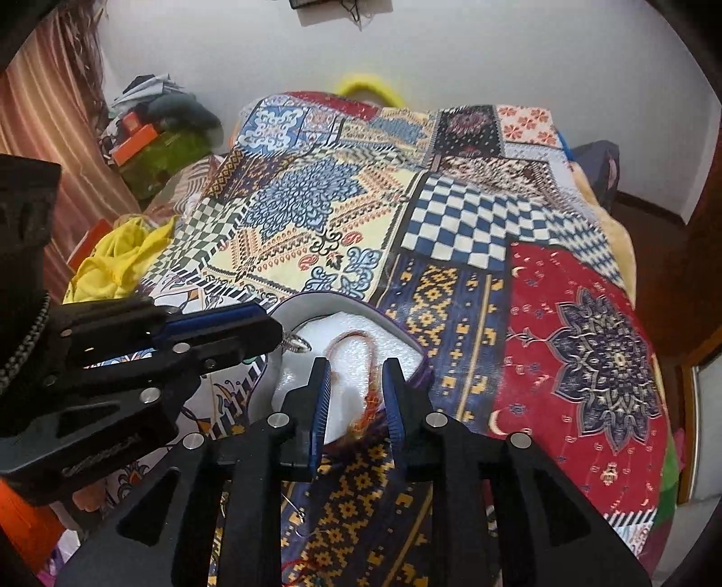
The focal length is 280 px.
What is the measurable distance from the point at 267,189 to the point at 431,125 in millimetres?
454

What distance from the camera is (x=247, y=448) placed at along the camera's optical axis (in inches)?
2.57

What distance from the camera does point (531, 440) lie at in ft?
0.203

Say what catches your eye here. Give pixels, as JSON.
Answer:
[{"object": "red cord necklace", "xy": [357, 337]}]

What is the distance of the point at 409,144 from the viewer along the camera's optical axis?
47.4 cm

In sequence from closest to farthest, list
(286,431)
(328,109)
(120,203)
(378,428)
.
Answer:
(286,431), (378,428), (328,109), (120,203)

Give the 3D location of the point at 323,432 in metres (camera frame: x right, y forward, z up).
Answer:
(-0.009, 0.085, -0.044)

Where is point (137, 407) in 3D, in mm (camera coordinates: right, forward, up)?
(-65, 61, -33)

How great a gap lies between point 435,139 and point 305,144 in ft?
0.874

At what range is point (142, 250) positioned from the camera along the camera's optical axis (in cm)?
45.1

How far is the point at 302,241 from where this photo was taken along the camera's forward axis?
0.768ft

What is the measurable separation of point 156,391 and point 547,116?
72.3 cm

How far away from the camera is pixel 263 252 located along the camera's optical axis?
0.235 meters

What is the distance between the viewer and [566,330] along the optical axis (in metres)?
0.141

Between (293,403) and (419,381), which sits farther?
(419,381)

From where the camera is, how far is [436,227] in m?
0.216

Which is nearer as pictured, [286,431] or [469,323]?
[286,431]

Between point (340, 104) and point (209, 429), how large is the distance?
0.671m
